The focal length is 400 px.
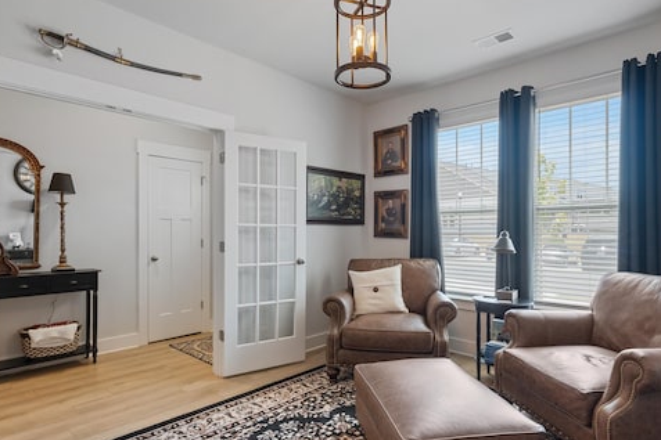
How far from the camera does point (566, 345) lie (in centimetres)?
254

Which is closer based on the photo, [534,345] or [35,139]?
[534,345]

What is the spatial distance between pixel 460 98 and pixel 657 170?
1.75m

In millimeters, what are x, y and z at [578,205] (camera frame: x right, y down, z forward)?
(1980, -113, 3115)

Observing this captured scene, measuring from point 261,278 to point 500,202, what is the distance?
2.19 m

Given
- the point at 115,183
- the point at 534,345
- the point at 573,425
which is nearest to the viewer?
the point at 573,425

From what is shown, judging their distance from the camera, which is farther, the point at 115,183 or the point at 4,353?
the point at 115,183

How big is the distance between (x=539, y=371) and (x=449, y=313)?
972 mm

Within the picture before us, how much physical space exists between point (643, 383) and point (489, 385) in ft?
4.66

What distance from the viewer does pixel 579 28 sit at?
2.87m

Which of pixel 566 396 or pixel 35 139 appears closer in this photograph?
pixel 566 396

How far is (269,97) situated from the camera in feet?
12.1

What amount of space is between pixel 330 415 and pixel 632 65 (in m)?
3.16

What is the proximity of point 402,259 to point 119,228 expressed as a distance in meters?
2.90

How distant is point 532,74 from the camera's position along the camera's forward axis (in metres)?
3.36

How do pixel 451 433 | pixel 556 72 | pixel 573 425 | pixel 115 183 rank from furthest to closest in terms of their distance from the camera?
pixel 115 183
pixel 556 72
pixel 573 425
pixel 451 433

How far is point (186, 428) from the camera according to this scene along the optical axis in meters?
2.41

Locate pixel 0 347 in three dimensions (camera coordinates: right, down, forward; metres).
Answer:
(-2.80, 1.10, 3.48)

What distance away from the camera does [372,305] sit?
136 inches

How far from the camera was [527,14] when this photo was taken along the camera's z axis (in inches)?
107

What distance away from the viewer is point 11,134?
3607 mm

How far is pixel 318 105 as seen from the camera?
163 inches

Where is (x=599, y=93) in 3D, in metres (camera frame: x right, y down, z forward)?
(2.05, -0.96, 3.00)
